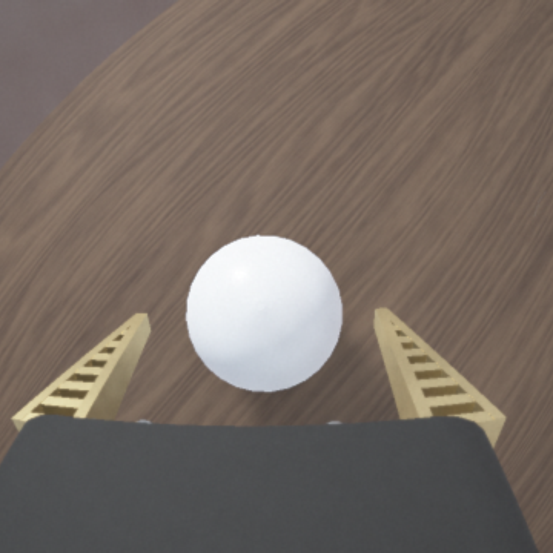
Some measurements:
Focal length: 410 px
Prompt: Estimate the sideways and vertical offset of pixel [424, 8] from the gripper's line of sight. Give it in cm. Answer in JSON. Count right and up as positive.
Response: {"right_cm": 11.2, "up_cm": 13.8}

Prompt: Range to the ball (cm)? Answer in JSON.
Response: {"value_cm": 14.4}

Prompt: Could you work out how far sideways the hand needs to shift to line up with pixel [182, 300] (cm)? Answer in JSON. Use signs: + is right.
Response: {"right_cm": -4.6}

Prompt: How far apart sideways are the gripper tips and pixel [401, 114], and in what direction (cm)? Answer in JSON. Use signs: + is right.
Response: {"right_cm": 7.9}

Prompt: How far ahead, along the approach direction, is pixel [182, 300] from the gripper fingers (cm)? Answer in JSON.
Response: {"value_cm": 7.7}

Prompt: Still short of pixel [401, 114] after the jaws advance 23 centimetres straight ahead? Answer in JSON.
Response: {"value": false}

Prompt: How far should I advance the hand so its fingertips are level with pixel [424, 8] (cm)? Answer in JSON.
Response: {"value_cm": 20.5}

